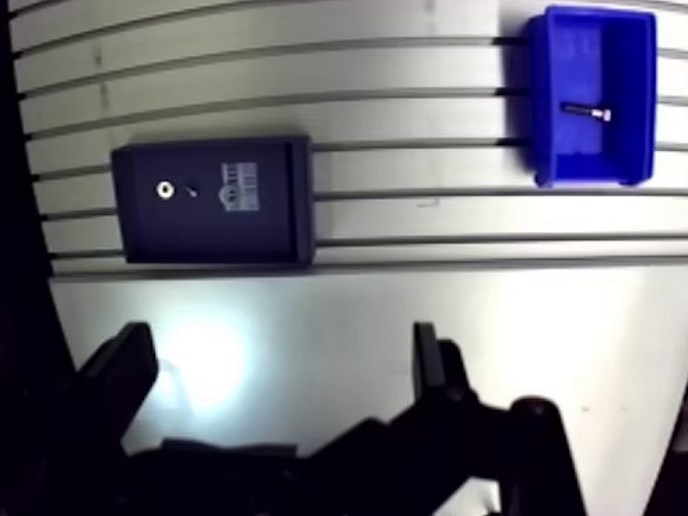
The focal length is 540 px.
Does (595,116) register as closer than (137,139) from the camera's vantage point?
Yes

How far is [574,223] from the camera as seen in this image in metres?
0.521

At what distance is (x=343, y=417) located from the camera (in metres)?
0.623

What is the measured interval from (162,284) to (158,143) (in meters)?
0.159

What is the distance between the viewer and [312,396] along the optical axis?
0.618 m

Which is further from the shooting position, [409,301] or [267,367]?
[267,367]

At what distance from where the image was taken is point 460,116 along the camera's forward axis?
495 millimetres

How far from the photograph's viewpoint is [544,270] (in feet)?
1.743

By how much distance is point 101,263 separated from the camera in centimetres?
59.4

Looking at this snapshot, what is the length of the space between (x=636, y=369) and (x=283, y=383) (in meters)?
0.424

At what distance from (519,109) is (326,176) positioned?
0.202m

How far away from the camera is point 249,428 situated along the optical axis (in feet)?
2.115

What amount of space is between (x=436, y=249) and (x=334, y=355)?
0.542 feet

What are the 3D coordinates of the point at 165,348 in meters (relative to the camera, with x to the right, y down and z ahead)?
(-0.214, 0.107, 0.611)

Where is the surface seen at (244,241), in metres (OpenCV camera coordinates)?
(-0.105, -0.018, 0.557)

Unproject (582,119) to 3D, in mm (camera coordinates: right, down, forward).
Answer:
(234, -139, 480)

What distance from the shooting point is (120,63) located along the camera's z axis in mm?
503

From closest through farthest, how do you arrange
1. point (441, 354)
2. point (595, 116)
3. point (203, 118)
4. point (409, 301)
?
point (441, 354) → point (595, 116) → point (203, 118) → point (409, 301)

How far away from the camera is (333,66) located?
0.489m

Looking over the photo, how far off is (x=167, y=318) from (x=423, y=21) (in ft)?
1.377

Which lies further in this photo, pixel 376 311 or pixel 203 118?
pixel 376 311

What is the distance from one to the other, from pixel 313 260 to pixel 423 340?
42.1 centimetres

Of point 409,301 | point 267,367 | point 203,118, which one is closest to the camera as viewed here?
point 203,118
